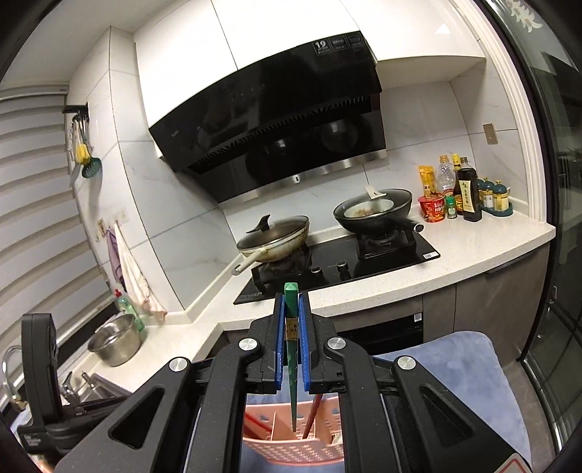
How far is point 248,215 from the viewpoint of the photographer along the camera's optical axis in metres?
1.214

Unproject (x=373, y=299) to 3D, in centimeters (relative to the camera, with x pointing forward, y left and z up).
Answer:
(59.3, -22.7, -15.3)

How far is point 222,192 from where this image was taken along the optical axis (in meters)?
1.081

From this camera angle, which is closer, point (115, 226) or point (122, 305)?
point (115, 226)

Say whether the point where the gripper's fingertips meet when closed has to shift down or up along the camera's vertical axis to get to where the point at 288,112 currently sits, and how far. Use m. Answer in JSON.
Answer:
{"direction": "up", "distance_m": 0.495}

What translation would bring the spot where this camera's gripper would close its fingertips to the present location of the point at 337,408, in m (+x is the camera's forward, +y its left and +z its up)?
(0.131, -0.064, -0.202)

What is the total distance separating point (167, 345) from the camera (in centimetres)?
65.4

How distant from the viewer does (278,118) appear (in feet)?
2.312

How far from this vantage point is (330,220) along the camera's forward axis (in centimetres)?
114.0

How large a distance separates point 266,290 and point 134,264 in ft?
1.768

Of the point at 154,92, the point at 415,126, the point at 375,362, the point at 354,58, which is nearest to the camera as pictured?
the point at 375,362

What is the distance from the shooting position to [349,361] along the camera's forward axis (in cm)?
6.8

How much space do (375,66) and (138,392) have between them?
34.46 inches

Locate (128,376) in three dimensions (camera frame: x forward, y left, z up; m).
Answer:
(0.512, 0.557, -0.447)

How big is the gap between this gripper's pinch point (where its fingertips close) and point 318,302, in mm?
551

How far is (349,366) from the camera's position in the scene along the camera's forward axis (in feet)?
0.215

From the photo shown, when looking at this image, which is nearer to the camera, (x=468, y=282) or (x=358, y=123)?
(x=468, y=282)

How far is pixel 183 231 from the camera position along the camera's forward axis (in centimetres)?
87.6

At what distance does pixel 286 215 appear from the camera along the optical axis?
1175mm

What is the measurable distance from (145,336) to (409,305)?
102.1cm

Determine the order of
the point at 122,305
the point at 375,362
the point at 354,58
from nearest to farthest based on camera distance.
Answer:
the point at 375,362
the point at 354,58
the point at 122,305

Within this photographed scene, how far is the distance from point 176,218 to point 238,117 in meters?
0.477

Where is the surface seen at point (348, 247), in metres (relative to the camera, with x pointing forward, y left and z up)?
(0.961, -0.242, -0.011)

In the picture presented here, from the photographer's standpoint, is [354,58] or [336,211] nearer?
[354,58]

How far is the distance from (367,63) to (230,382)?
33.19 inches

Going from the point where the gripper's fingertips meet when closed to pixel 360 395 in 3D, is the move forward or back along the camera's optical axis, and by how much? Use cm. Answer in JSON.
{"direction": "back", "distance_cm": 7.6}

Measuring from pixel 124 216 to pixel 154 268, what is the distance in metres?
0.235
